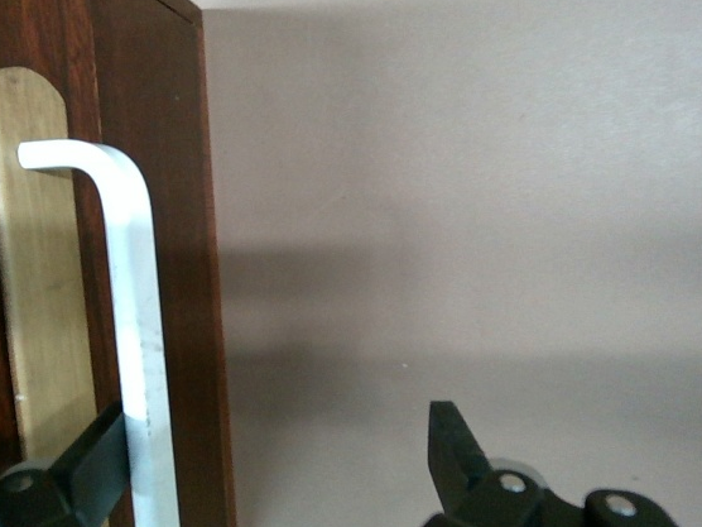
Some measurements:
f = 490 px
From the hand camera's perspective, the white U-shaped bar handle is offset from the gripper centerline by 8.3cm up.
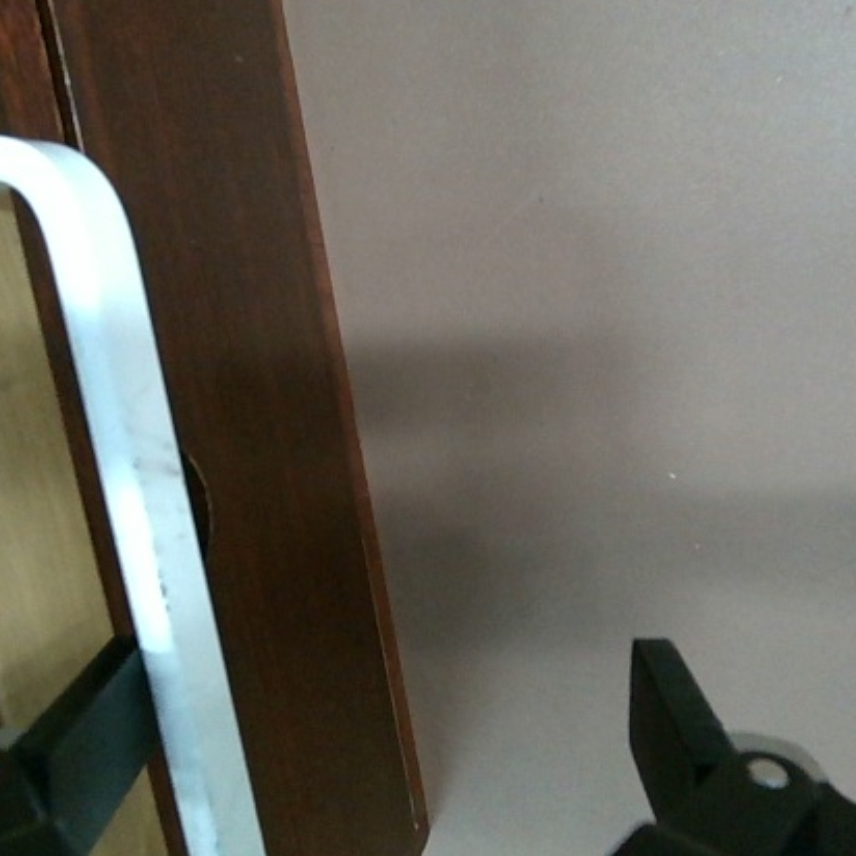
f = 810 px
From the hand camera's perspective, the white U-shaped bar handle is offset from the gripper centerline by 9.5cm up.
